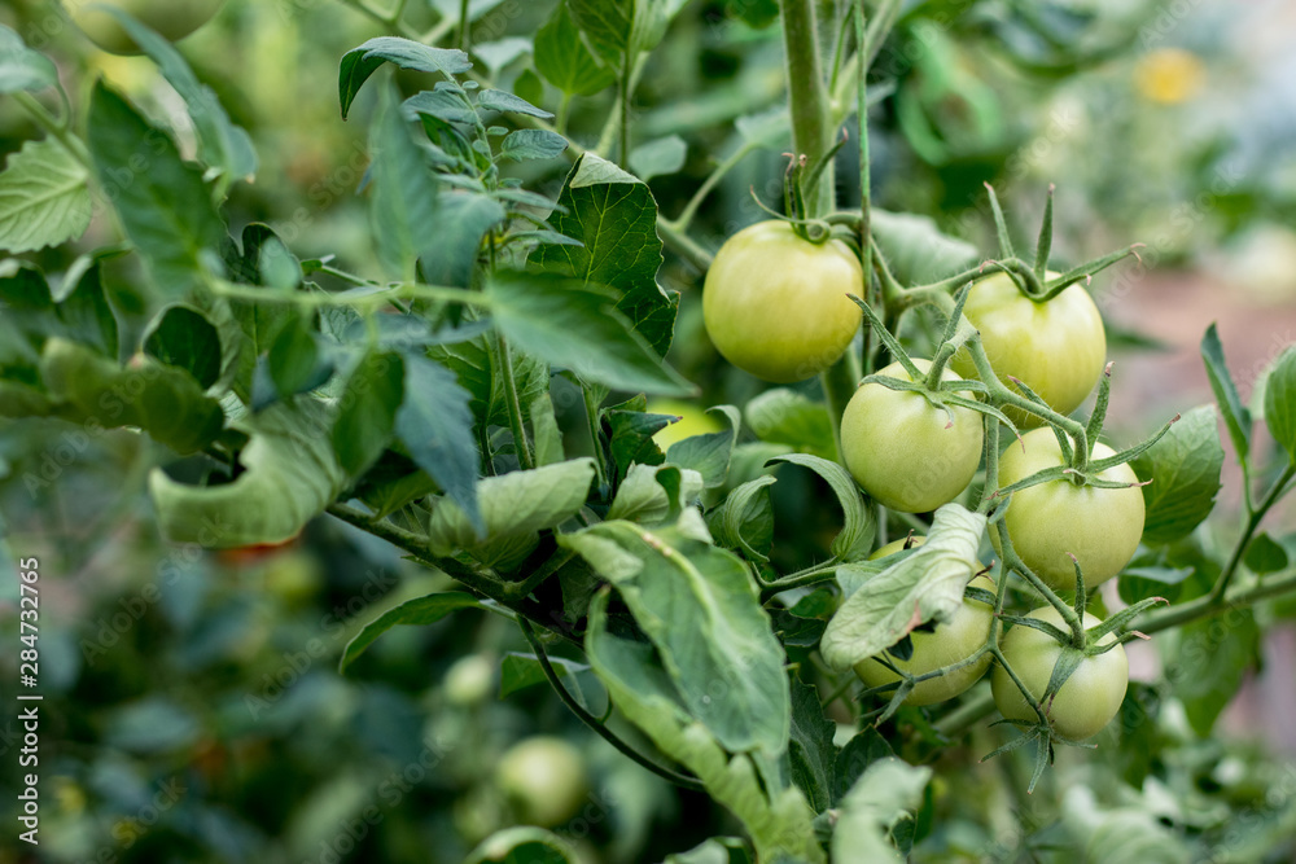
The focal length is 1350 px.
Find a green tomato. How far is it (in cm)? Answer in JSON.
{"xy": [1069, 516], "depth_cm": 47.9}
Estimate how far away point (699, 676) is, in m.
0.41
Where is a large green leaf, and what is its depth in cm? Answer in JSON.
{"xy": [699, 626], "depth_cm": 41.5}
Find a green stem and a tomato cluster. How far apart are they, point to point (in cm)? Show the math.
Green stem: at (595, 720), depth ≈ 51.4 cm
Tomato cluster: at (948, 447), depth ≈ 47.7 cm
Offset in the image plane ≈ 16.4 cm
Depth offset = 51.4 − 47.7 = 3.7 cm
Straight-line distance = √(offset in the image plane² + depth offset²) = √(16.4² + 3.7²) = 16.8 cm
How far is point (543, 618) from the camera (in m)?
0.49
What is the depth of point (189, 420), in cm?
42.6
